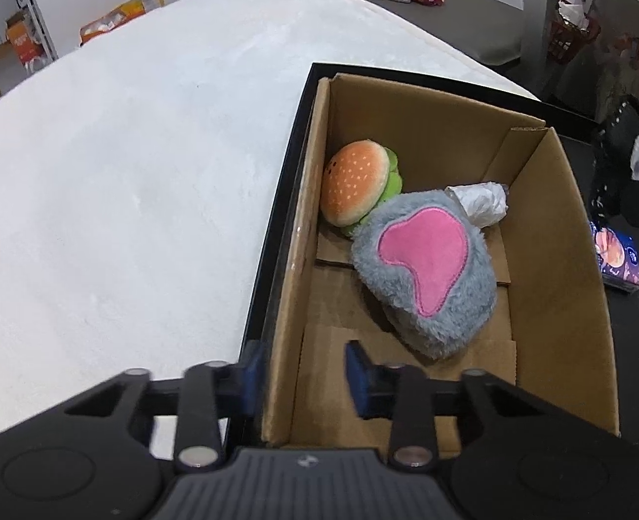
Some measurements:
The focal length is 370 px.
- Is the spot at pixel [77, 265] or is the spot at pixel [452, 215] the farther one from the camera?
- Looking at the spot at pixel [77, 265] and the spot at pixel [452, 215], the one further back is the spot at pixel [77, 265].
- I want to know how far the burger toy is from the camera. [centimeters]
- The range from the camera to the burger toy is 21.9 cm.
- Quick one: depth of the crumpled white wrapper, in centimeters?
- From the lens, the crumpled white wrapper is about 22.5 cm away.
